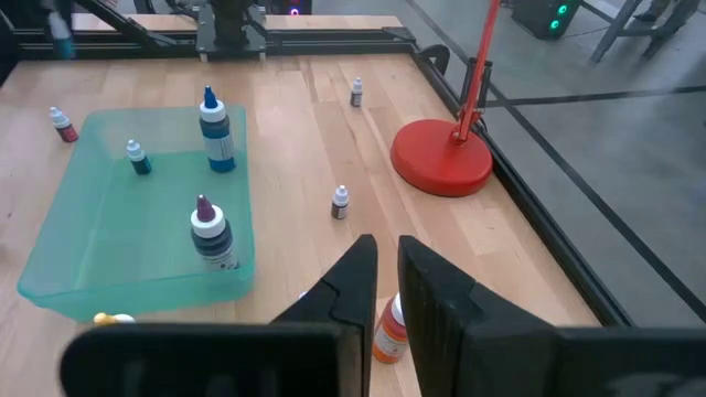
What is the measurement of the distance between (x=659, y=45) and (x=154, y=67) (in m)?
4.481

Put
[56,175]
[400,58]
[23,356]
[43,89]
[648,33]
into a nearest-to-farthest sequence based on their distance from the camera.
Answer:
[23,356]
[56,175]
[43,89]
[400,58]
[648,33]

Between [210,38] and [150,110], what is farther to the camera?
[210,38]

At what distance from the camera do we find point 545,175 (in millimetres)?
2034

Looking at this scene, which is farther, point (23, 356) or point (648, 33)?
point (648, 33)

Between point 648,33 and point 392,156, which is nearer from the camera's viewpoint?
point 392,156

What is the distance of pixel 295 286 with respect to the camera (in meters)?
0.378

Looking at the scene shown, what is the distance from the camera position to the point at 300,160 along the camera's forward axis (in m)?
0.510

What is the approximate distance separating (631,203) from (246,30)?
7.223 ft

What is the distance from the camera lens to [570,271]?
419mm

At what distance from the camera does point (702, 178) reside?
2.195 m

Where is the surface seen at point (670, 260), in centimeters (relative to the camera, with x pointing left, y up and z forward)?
(-154.8, -30.0, 172.1)

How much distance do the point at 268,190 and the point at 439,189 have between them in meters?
0.226

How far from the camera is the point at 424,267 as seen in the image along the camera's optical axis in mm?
82

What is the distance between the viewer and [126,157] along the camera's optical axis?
47.5 centimetres

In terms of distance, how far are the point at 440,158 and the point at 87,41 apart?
64.2 centimetres

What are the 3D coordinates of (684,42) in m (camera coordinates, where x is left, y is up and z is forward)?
(-3.443, 1.607, 3.677)

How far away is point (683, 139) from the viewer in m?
2.467

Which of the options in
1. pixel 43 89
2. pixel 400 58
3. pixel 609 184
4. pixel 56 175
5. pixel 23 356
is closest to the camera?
pixel 23 356

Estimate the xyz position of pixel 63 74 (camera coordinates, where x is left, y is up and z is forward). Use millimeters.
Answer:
(471, 205, 586)

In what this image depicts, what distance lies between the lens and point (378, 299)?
37.8 centimetres

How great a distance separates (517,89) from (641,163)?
93.7 cm

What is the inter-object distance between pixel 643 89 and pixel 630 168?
1211 mm
